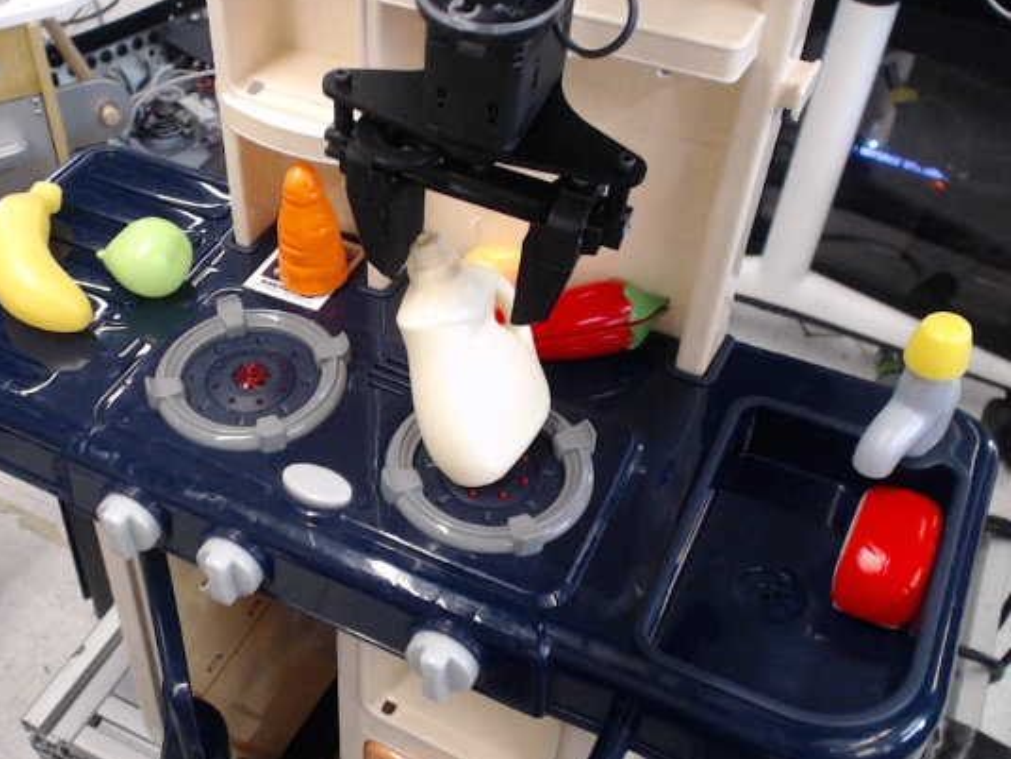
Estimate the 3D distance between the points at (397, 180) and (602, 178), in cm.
6.8
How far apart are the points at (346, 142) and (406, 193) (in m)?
0.029
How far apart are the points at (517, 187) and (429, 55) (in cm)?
5.3
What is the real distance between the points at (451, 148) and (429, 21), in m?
0.043
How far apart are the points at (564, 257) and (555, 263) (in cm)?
0.4
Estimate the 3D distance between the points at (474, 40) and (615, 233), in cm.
7.7
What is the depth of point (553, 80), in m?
0.348
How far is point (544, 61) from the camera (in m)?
0.331
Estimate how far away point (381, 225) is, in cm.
37.4
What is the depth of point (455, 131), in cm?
33.6
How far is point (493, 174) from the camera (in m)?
0.358
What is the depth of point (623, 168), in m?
0.332
